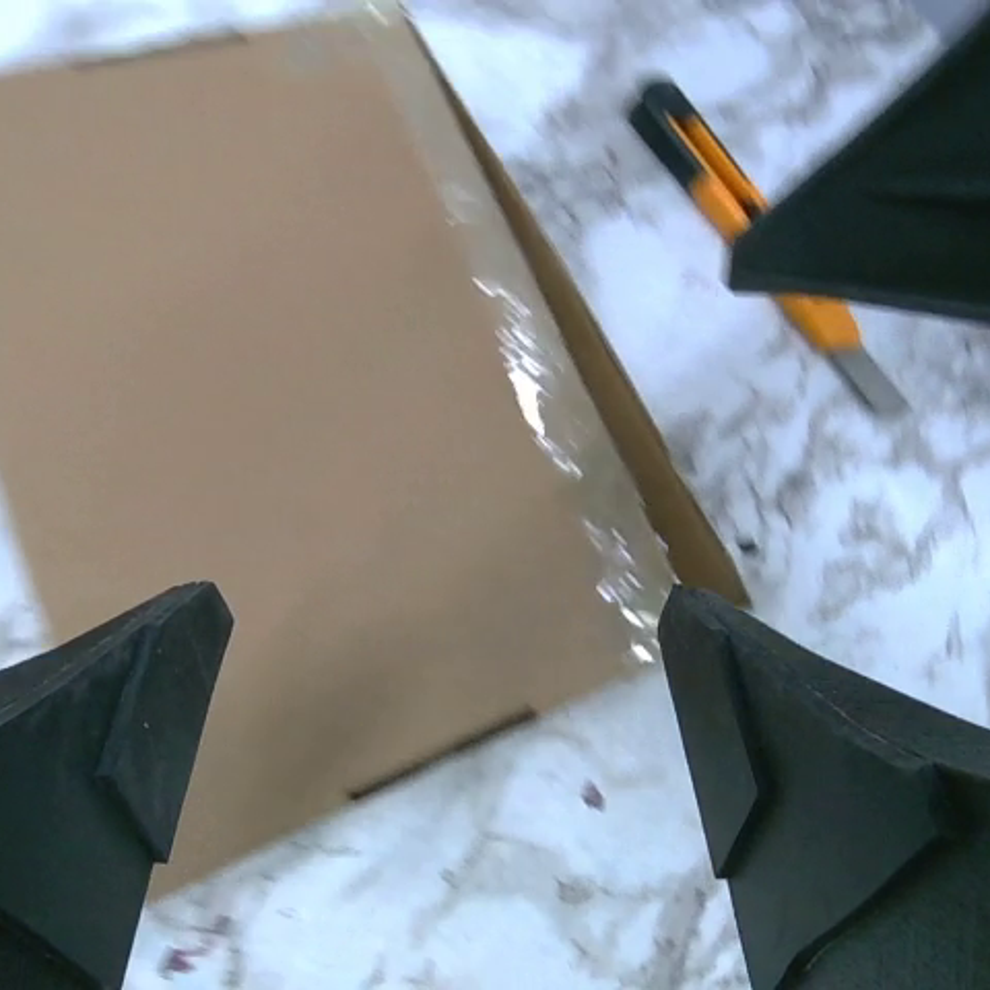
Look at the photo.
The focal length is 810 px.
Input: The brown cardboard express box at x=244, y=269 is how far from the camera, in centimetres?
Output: 26.2
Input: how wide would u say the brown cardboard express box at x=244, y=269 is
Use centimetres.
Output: 19.1
